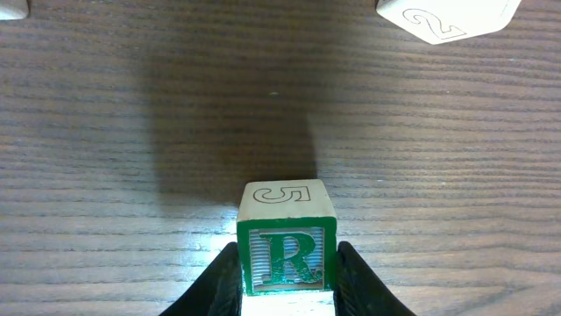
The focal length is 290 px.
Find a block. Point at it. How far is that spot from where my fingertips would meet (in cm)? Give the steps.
Where the fingertips would meet: at (279, 259), depth: about 9.5 cm
Block: at (287, 220), depth: about 8.5 cm
Ahead = object depth - fingertip depth = 8.5 - 9.5 = -1.0 cm
Right of the fingertips: about 0.2 cm
Down from the fingertips: about -1.5 cm
Distance = sqrt(ahead^2 + right^2 + down^2) = sqrt((-1.0)^2 + 0.2^2 + (-1.5)^2) = 1.8 cm
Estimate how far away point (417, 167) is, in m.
0.12
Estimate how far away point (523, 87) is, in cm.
12.2
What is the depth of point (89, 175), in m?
0.10
